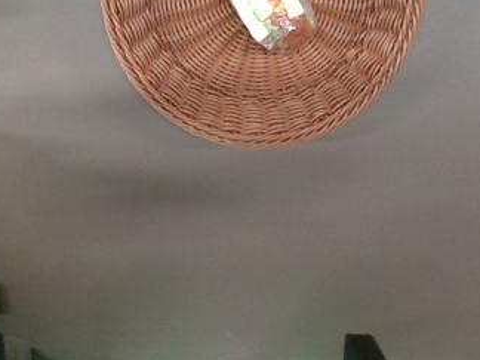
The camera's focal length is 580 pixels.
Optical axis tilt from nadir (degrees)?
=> 22
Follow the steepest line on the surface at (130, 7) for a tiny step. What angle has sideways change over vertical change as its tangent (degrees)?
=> 37
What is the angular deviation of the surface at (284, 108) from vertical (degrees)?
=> 43
